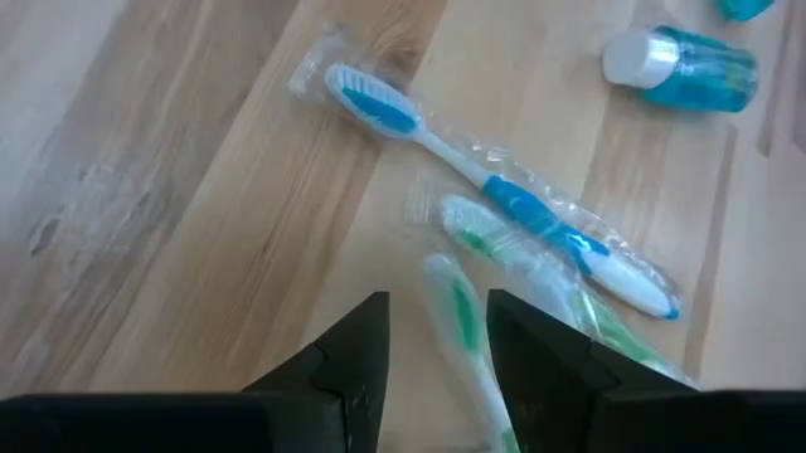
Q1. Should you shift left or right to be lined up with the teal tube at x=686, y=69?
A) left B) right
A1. B

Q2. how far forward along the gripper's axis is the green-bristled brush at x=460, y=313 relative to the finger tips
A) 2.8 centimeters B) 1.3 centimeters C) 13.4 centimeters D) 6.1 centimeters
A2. A

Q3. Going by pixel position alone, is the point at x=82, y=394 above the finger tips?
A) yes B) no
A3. B

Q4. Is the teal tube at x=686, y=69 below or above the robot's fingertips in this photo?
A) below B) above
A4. B

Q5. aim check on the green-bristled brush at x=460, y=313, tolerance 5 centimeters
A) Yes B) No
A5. A

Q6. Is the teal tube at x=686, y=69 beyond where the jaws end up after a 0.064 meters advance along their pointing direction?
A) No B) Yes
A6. B

